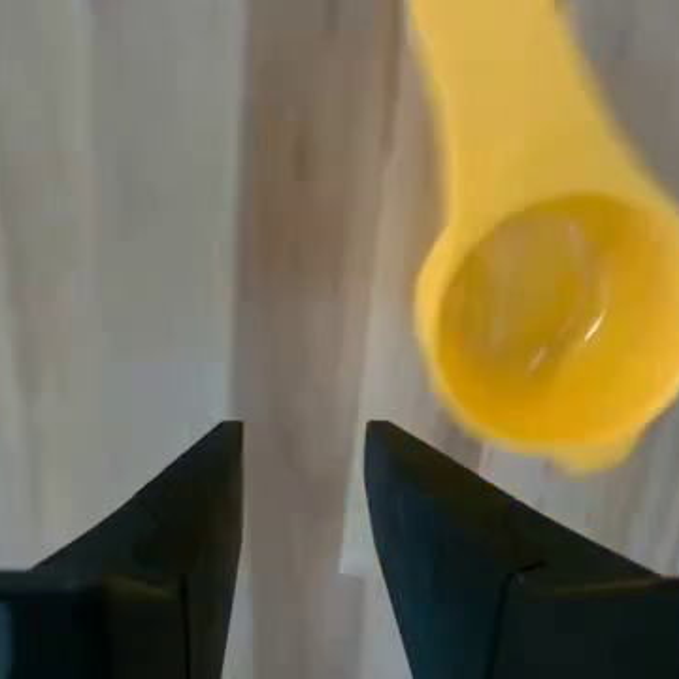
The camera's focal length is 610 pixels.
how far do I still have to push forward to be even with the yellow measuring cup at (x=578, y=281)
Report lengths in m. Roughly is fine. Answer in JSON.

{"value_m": 0.08}

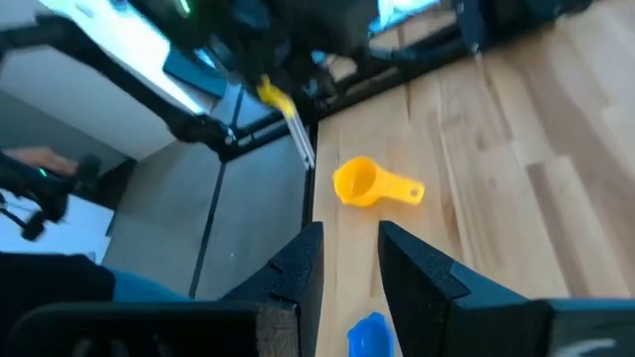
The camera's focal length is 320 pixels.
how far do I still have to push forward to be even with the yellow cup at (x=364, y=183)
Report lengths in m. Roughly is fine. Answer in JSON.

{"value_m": 0.36}

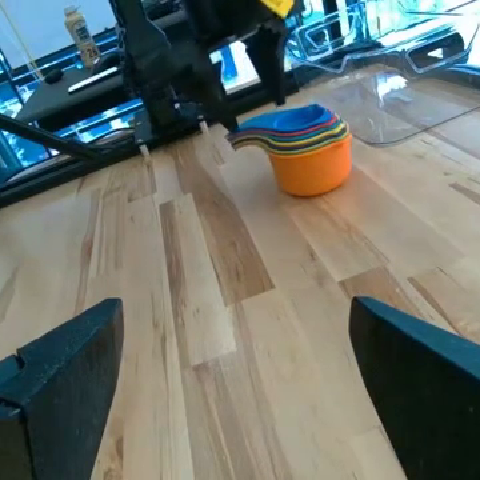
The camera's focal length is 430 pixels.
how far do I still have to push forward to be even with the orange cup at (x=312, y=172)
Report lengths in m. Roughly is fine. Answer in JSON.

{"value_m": 0.32}

